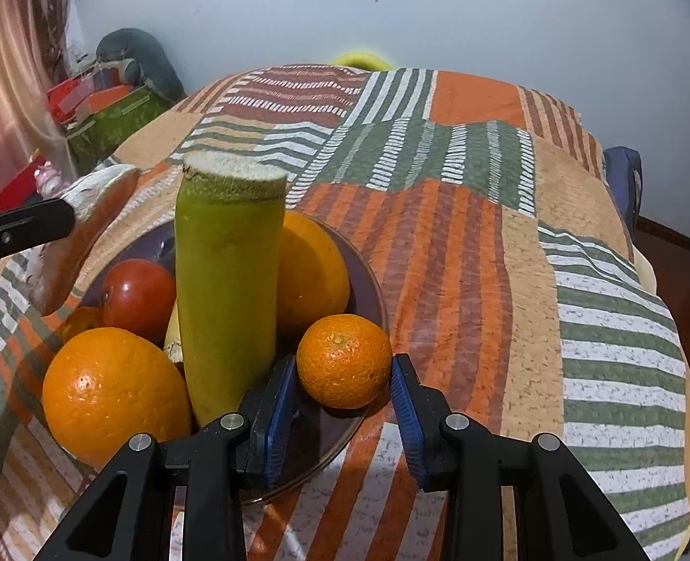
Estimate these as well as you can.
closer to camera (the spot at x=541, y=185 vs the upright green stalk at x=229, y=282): The upright green stalk at x=229, y=282
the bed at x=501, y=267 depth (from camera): 179 mm
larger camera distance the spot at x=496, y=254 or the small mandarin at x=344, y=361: The spot at x=496, y=254
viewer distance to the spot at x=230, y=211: 77 mm
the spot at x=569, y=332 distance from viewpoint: 143 mm
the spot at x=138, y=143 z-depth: 339 mm
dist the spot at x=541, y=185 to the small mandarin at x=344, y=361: 248 mm
